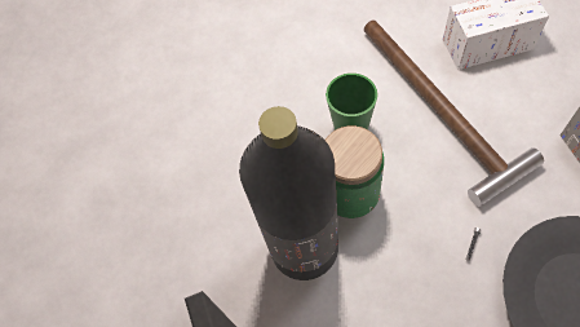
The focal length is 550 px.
Is the jar located at (357,169) or the hammer located at (457,123) the nearer one?
the jar
Compare the point at (280,212) with the cup located at (352,100): which one is closer to the camera?
the point at (280,212)
Which of the point at (331,219) and the point at (367,230) is the camera farther from?
the point at (367,230)
Along the viewing direction, how far away is the point at (226,140)?
31 inches
What's the z-distance of the point at (457,8) from the camera?
30 inches
camera to the point at (518,17) distance pls
30 inches
